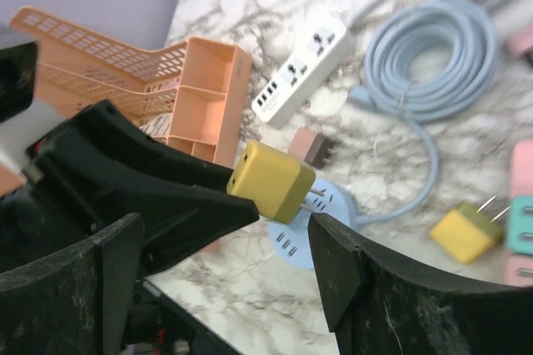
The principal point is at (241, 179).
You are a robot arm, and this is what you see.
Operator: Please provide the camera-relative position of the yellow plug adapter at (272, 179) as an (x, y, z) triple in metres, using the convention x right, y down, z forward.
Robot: (0.019, 0.000, 0.195)
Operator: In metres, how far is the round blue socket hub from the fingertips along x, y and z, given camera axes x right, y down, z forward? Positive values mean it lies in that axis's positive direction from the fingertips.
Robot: (0.110, 0.008, 0.208)
